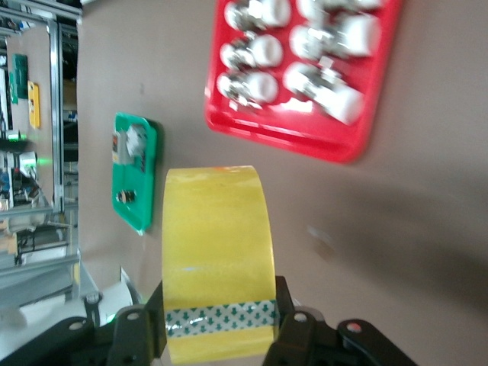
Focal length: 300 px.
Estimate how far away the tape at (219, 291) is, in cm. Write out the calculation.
Real span ≈ 4.8 cm
Edge pixels: (162, 267), (272, 262)
Span in the image = √((272 − 162)² + (267 − 262)²) = 110 px
Depth = focal length × real span / span in the image = 300 × 4.8 / 110 = 13.1 cm
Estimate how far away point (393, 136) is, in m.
0.350
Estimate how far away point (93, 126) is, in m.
1.208
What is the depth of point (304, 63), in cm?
41.3
